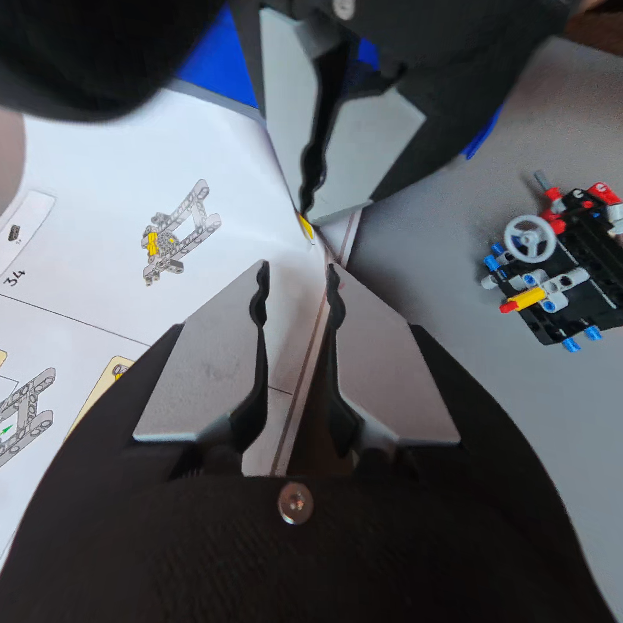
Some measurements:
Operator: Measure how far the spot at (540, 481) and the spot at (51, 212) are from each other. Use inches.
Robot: about 9.4 inches
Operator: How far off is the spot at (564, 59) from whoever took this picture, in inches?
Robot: about 10.4 inches
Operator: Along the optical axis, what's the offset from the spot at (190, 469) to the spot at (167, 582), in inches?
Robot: about -0.9 inches
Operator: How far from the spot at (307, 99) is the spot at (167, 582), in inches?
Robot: about 5.0 inches
